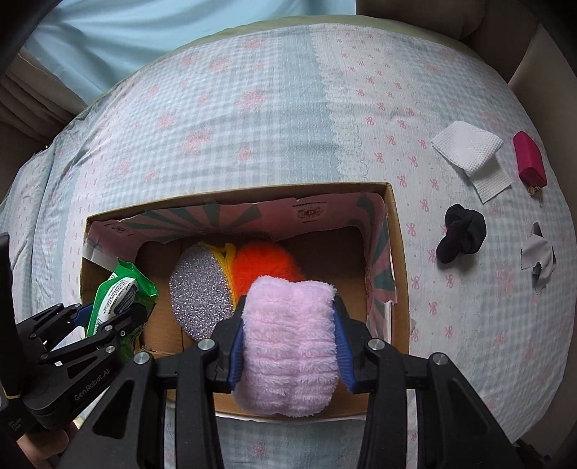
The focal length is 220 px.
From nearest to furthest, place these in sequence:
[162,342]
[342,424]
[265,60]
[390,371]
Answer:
[390,371]
[342,424]
[162,342]
[265,60]

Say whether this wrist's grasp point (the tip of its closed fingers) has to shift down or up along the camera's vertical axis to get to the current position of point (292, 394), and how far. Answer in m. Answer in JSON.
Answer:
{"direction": "down", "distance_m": 0.033}

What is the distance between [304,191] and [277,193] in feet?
0.07

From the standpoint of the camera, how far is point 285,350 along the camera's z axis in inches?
3.57

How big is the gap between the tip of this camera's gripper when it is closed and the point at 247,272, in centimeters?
7.0

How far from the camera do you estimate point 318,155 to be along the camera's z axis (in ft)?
0.82

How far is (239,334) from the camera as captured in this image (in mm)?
90

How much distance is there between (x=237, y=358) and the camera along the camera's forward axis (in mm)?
79

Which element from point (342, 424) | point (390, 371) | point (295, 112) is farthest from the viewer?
point (295, 112)

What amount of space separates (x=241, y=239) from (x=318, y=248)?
8.0 centimetres

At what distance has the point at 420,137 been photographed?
0.775 feet

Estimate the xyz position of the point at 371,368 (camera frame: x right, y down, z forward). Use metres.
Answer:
(0.031, 0.045, 0.068)

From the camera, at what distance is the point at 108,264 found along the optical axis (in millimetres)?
203

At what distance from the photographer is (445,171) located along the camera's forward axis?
225 mm

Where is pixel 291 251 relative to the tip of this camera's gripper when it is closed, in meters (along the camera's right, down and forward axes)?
(0.002, -0.031, 0.100)

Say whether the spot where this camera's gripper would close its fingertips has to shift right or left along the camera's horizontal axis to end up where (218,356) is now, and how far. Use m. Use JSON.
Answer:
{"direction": "left", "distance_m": 0.028}

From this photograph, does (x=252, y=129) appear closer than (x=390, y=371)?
No

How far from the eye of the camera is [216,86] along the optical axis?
11.86 inches

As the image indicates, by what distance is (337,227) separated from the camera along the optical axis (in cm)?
22.0

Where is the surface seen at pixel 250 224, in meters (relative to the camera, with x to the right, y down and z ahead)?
(-0.034, -0.019, 0.201)

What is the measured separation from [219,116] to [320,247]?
248 millimetres

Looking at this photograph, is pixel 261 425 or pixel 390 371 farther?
pixel 261 425

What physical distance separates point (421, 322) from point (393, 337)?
10.4 cm

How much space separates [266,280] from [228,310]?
9.3 cm

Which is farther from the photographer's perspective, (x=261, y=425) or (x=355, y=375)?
(x=261, y=425)

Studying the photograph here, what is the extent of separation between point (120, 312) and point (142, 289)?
0.03 meters

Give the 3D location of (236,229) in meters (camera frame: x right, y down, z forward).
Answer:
(-0.051, -0.016, 0.213)
